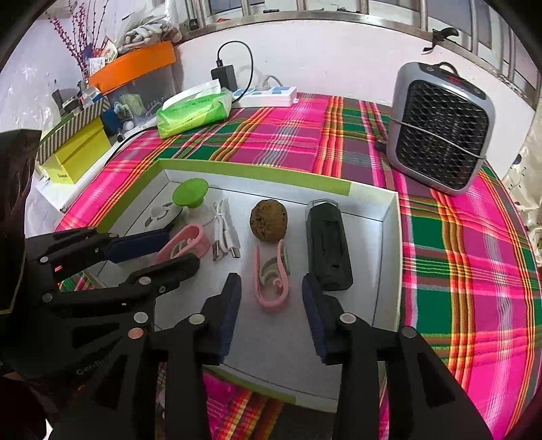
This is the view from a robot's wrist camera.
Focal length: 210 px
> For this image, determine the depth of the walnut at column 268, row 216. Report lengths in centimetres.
Around 14.4 centimetres
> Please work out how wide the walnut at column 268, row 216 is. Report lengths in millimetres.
Around 28 millimetres
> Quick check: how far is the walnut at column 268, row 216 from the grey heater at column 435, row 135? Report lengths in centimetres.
Around 18.0 centimetres
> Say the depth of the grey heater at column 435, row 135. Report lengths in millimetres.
Around 138 millimetres
